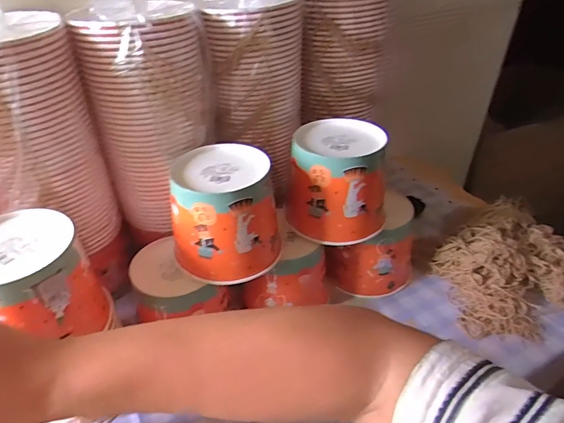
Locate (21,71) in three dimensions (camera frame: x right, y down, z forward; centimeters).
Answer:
(-29.1, -15.7, 44.1)

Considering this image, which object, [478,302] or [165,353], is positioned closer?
[165,353]

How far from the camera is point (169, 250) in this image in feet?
2.060

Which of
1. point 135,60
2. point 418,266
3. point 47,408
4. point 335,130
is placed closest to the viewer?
point 47,408

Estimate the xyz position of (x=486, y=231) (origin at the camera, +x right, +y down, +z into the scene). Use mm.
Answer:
(369, 38, 761)

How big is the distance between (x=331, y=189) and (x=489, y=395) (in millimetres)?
378

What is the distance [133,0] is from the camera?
21.76 inches

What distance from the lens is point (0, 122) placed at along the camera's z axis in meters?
0.455

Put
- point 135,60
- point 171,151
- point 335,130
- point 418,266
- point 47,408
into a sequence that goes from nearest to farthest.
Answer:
point 47,408
point 135,60
point 171,151
point 335,130
point 418,266

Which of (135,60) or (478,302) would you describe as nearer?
(135,60)

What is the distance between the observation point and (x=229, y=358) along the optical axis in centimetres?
24.1

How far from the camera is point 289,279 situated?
1.997 feet

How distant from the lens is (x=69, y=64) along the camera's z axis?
501 mm

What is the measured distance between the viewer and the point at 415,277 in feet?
2.495

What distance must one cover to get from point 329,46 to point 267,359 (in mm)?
546

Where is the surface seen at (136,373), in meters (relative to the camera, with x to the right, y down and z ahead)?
(-0.089, 0.099, 0.242)

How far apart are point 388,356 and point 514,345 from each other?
512 millimetres

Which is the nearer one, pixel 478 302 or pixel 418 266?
pixel 478 302

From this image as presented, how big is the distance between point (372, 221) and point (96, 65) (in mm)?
435

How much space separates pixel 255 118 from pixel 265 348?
0.466 metres

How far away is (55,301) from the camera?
0.424 metres

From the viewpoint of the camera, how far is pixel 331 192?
57.7 cm

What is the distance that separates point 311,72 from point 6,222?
0.499 metres
